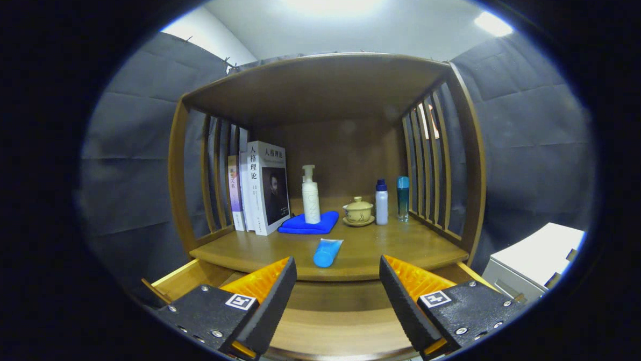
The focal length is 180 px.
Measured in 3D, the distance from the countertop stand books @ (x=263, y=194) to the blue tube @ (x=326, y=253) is 242 millimeters.
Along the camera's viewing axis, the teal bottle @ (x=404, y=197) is 443 millimeters out.
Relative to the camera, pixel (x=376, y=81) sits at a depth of 287 millimeters.
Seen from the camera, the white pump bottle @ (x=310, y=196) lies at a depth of 468 millimeters.
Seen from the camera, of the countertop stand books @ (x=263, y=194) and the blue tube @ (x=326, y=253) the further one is the countertop stand books.
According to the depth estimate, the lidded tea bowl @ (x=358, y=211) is 428 millimeters from the camera.
